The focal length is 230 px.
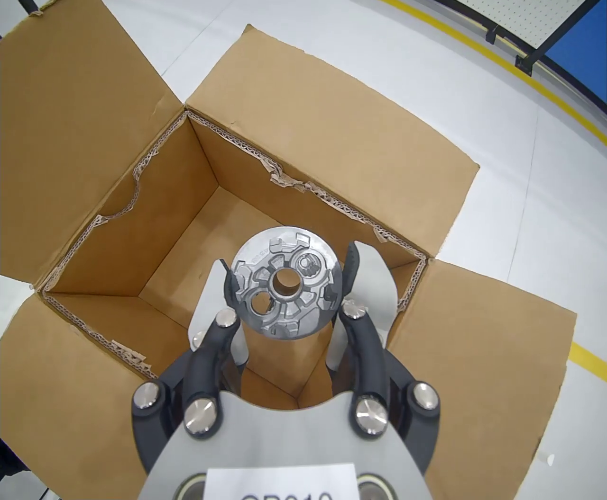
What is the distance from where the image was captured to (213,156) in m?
0.29

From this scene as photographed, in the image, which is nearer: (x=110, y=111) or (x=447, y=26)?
(x=110, y=111)

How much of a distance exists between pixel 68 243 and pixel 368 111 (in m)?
0.31

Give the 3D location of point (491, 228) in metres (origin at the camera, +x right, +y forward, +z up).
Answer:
(0.970, 1.086, 0.124)

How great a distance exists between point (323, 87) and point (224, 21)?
61.27 inches

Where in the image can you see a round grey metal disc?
(284,289)

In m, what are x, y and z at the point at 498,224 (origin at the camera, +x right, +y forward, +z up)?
(1.019, 1.096, 0.148)

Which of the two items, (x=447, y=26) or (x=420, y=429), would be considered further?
(x=447, y=26)

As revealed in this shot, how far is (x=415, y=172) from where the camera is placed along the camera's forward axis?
224mm

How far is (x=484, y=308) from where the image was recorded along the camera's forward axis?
195mm

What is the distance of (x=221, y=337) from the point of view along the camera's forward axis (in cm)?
8.1

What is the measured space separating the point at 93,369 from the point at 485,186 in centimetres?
155.7

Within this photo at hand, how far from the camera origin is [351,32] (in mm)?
1246

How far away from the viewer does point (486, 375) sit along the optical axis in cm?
17.8

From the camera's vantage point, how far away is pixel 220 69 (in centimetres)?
23.4

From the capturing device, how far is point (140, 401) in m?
0.07

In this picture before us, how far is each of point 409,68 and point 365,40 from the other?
30.5cm
